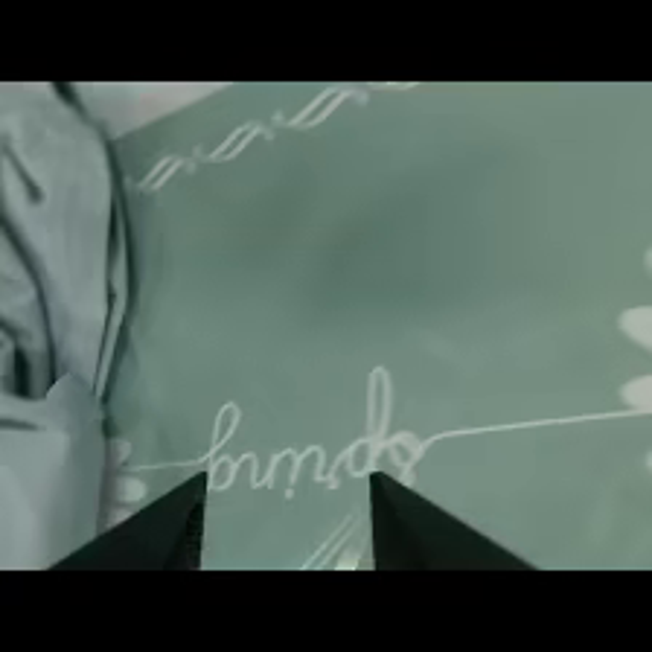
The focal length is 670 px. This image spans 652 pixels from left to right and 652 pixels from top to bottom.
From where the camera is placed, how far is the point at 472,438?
8.53 inches

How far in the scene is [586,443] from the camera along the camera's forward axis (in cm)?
19.8

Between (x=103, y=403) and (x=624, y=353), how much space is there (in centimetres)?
20.8

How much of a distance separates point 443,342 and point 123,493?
16.8cm

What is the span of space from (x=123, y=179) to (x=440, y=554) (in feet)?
0.623

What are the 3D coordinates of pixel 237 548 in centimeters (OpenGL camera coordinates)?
(-1.9, -7.8, -28.0)

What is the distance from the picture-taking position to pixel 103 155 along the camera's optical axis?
26.2 centimetres

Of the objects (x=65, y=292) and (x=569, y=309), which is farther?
(x=65, y=292)

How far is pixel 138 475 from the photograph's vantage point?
0.298m

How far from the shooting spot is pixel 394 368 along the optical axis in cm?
22.5

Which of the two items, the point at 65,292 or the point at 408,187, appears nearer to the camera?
the point at 408,187

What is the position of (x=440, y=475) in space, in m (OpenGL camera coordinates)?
(0.053, -0.038, -0.225)

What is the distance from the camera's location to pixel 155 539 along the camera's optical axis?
0.144 m

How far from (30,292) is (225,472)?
0.122 metres

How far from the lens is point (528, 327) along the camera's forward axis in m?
0.200

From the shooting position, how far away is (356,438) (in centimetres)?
23.8

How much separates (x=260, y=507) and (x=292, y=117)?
14.8 cm

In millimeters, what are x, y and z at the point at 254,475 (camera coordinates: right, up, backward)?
(-11, -45, -265)

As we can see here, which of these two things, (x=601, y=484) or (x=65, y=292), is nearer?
(x=601, y=484)

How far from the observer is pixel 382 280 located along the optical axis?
0.219 metres

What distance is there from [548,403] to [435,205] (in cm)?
7.0
